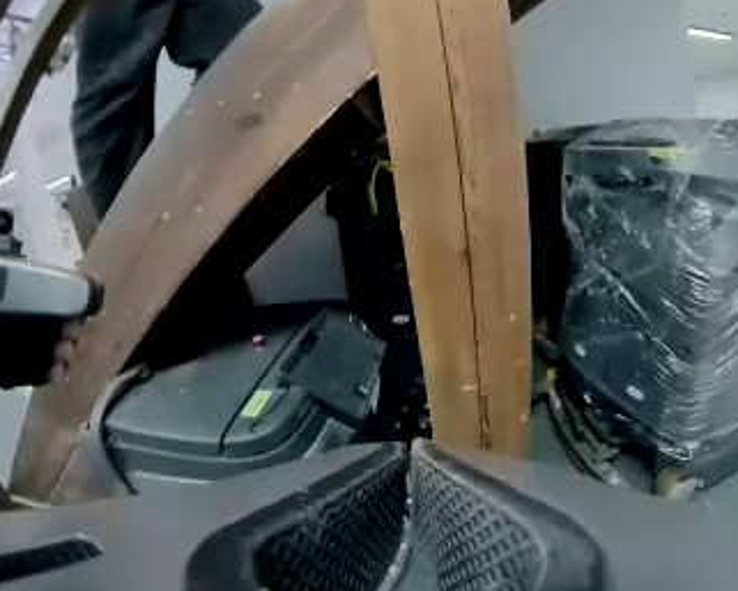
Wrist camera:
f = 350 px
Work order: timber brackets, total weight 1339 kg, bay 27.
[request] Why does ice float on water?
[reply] Ice floats because it is less dense than liquid water.
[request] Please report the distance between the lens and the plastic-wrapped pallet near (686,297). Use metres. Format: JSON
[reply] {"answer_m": 0.582}
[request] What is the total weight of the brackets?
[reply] The total weight of the brackets is 1339 kg.
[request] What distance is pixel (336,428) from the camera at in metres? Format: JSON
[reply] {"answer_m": 0.638}
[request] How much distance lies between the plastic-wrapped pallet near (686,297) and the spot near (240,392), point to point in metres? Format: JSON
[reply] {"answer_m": 0.944}
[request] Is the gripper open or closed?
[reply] It looks closed.
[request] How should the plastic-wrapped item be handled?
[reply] Gently, without tearing the wrap.
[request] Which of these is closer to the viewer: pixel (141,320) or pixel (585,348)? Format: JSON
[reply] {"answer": "pixel (141,320)"}
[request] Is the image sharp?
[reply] No, the image is rather soft and lacks fine detail.
